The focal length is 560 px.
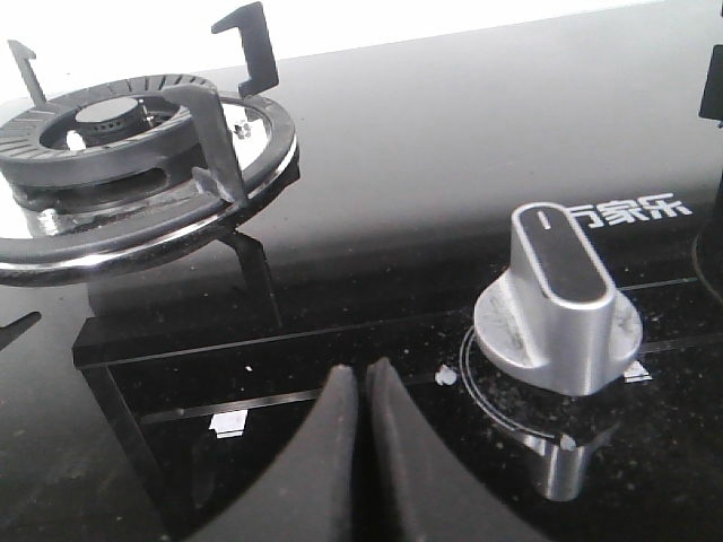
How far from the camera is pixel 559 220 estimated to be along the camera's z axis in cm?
14.9

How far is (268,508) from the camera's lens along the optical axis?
0.065 m

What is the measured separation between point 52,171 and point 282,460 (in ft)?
0.795

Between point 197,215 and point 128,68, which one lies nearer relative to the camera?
point 197,215

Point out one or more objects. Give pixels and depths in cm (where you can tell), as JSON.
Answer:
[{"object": "knob", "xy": [559, 298], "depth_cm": 12.8}, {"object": "chrome ring", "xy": [171, 220]}]

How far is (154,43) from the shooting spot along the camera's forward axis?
521 millimetres

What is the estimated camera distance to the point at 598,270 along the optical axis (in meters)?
0.133

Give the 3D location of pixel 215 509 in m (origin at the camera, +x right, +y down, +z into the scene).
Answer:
(-0.035, 0.063, 0.136)

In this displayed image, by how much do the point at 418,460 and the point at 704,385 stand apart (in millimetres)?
108

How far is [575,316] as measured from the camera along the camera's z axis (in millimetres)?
127

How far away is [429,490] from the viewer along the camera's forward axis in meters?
0.072

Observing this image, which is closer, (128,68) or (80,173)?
(80,173)

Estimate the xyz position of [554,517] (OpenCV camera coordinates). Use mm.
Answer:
(42, 59, 124)

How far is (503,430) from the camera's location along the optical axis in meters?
0.143

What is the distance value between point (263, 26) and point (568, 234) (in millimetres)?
253

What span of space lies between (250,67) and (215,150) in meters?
0.128

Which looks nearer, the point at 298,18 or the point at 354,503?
the point at 354,503

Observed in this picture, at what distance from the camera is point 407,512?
0.068m
